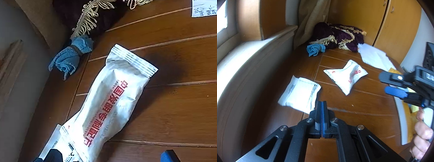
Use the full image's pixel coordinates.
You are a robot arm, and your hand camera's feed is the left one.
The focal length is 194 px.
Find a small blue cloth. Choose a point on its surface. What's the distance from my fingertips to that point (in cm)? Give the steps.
Where the fingertips would meet: pixel (111, 155), depth ≈ 12.9 cm
Small blue cloth: pixel (70, 56), depth ≈ 30.7 cm
Ahead = object depth - fingertip depth = 30.7 - 12.9 = 17.8 cm
Right of the fingertips ≈ -6.6 cm
Down from the fingertips ≈ -11.3 cm
Total distance = √(ahead² + right² + down²) = √(17.8² + (-6.6)² + (-11.3)²) = 22.1 cm
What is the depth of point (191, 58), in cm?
19.6
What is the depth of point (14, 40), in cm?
34.2
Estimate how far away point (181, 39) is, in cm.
21.6
